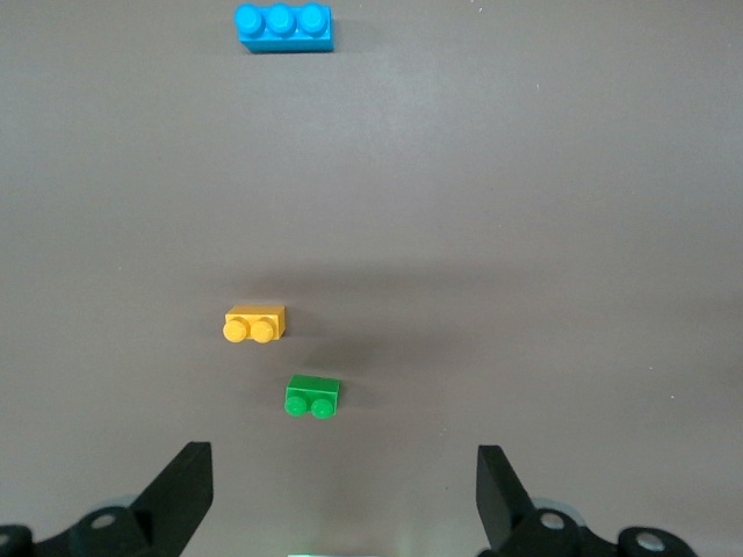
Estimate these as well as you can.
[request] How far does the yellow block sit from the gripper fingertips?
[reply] approximately 37 centimeters
